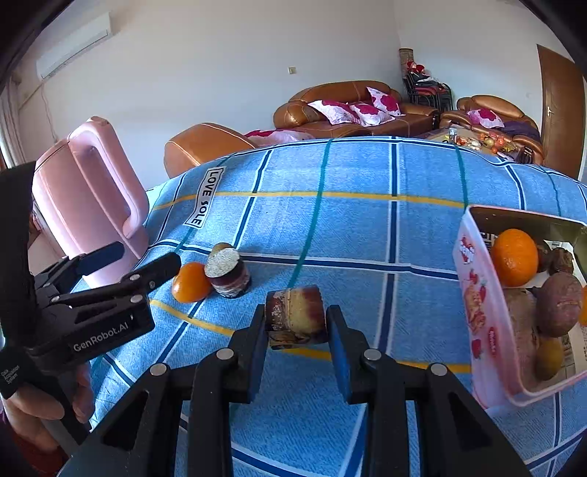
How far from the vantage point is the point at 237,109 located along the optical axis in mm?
1854

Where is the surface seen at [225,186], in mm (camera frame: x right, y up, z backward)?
(-90, 85, -271)

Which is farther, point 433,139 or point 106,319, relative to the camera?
point 433,139

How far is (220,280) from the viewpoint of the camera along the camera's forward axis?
0.167m

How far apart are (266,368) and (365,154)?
0.226 meters

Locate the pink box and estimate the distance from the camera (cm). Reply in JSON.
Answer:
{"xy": [477, 305], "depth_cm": 10.8}

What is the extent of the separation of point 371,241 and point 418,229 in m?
0.049

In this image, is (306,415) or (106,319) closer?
(106,319)

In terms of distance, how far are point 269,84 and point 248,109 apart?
14.59 inches

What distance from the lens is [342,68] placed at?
2.156 metres

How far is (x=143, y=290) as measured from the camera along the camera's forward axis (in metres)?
0.112

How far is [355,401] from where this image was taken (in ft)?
0.202

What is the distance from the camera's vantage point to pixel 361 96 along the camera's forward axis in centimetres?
215.3

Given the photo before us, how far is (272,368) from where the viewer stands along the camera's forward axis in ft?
0.429

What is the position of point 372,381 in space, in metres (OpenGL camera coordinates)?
(0.026, -0.043, -0.064)

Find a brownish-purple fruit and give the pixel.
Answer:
[558, 303]

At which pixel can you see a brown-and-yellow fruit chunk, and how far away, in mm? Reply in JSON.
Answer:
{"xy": [296, 316], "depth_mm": 100}

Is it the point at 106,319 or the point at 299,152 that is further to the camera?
the point at 299,152

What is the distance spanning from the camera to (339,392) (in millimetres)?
111

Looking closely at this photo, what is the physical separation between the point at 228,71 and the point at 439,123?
2737 millimetres
